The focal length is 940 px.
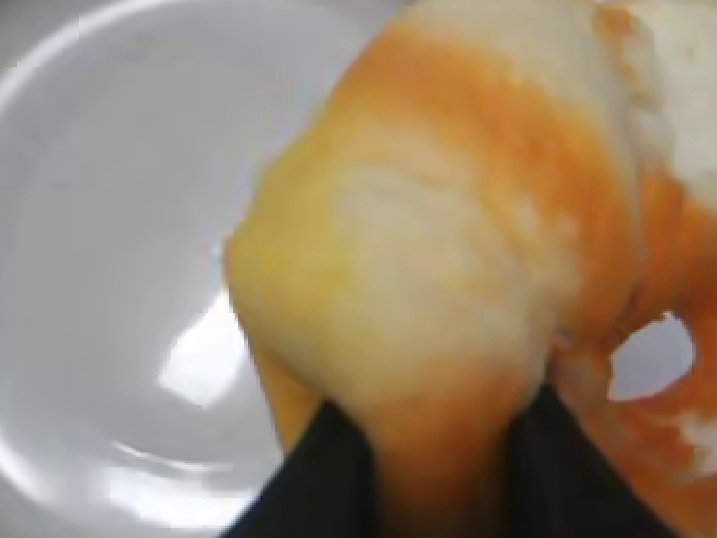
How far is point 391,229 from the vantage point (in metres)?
0.101

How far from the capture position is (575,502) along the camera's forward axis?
0.085m

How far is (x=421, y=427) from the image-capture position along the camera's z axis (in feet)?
0.318

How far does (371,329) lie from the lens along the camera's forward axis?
0.321 ft

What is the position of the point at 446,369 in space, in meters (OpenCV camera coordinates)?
(0.009, 0.010, 0.097)

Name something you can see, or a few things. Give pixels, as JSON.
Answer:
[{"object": "plate", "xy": [45, 264]}, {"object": "croissant", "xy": [604, 300]}]

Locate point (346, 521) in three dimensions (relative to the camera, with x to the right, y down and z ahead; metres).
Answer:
(-0.001, 0.022, 0.085)

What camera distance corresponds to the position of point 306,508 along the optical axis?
87 millimetres

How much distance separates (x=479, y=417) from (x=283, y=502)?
0.023 meters

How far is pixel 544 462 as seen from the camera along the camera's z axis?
0.300 feet

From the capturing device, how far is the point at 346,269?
0.329ft

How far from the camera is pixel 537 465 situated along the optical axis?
9.1cm
